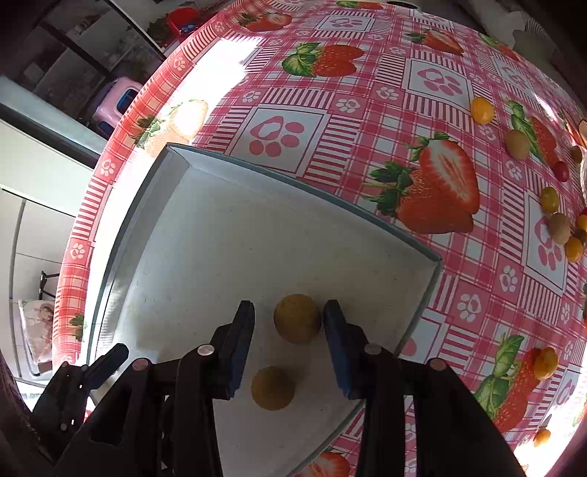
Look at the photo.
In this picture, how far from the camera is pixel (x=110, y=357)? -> 13.1 centimeters
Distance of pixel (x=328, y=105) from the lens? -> 15.7 centimeters
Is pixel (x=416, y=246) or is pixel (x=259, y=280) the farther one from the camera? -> pixel (x=259, y=280)
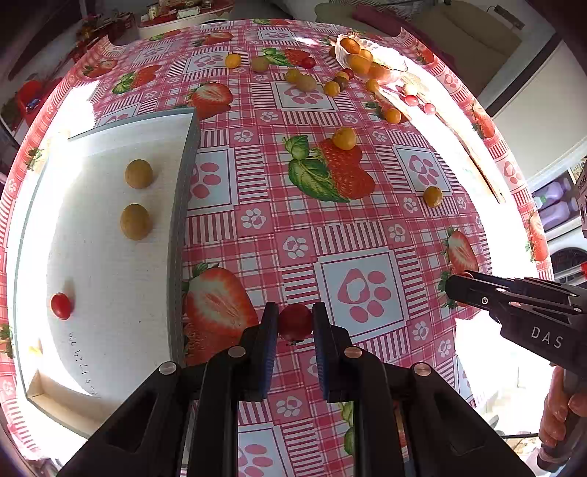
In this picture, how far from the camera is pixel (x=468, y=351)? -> 17.4 centimeters
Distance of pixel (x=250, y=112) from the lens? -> 21.0 centimeters
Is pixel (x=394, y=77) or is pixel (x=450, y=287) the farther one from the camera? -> pixel (x=394, y=77)
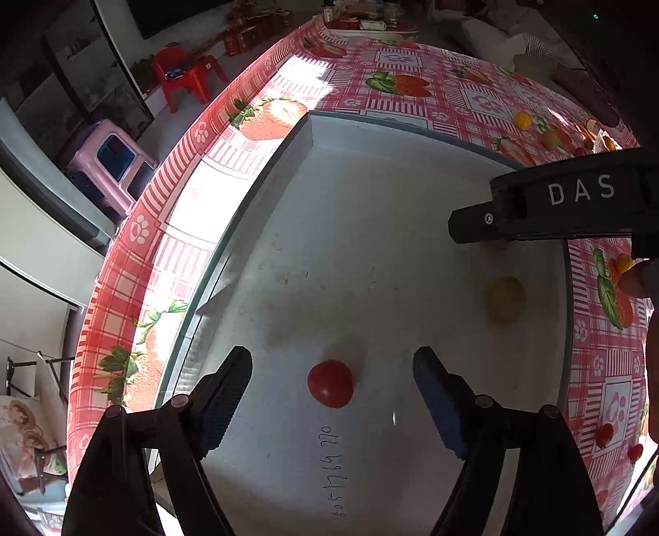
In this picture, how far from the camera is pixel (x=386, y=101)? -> 22.7 centimeters
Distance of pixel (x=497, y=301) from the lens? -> 12.0 centimeters
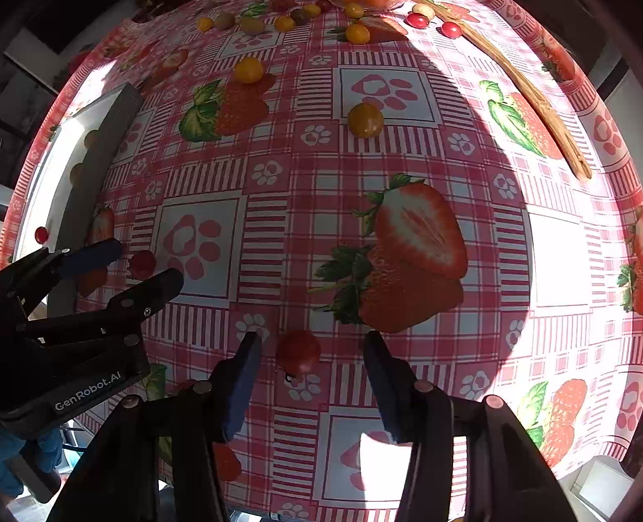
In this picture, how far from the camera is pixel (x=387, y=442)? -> 10.9 centimeters
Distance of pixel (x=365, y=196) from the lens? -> 13.9 centimeters
